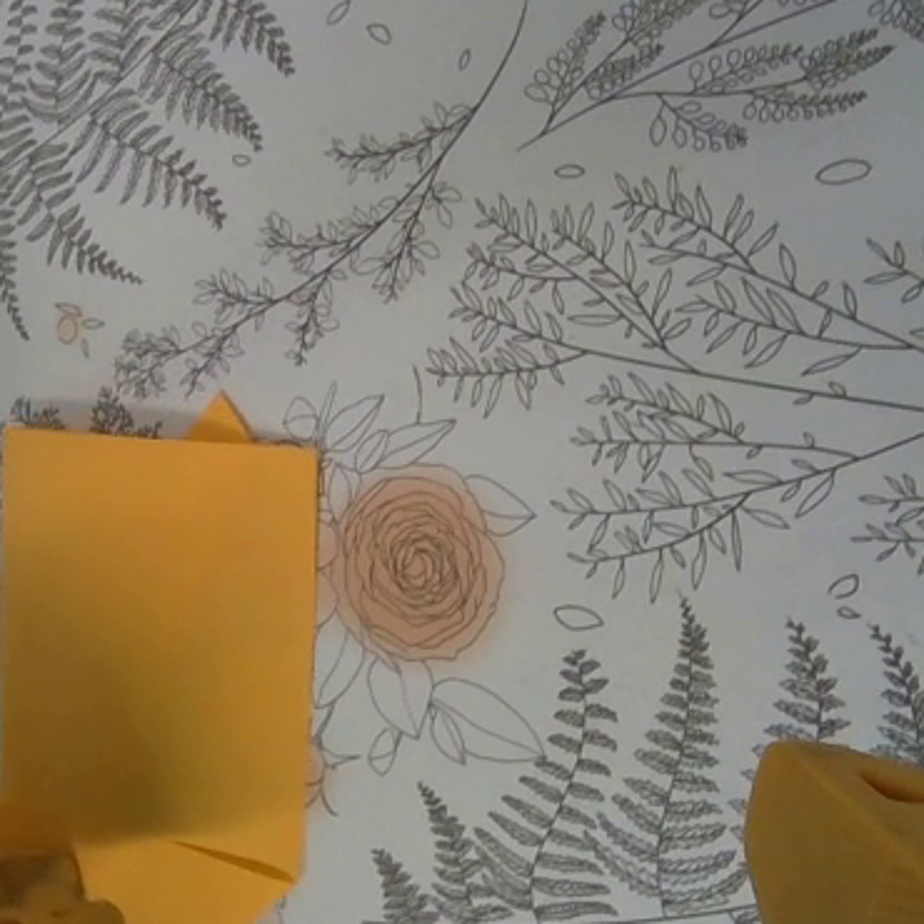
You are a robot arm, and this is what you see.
Query: what's the forward distance to the paper at (x=153, y=553) from the fingertips along the gripper's pointing direction
(in mm) Return JSON.
Result: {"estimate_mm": 132}
Query: For this frame, decide whether the end effector is aligned with the paper at (x=153, y=553) to within 40 mm. Return JSON.
Result: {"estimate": false}
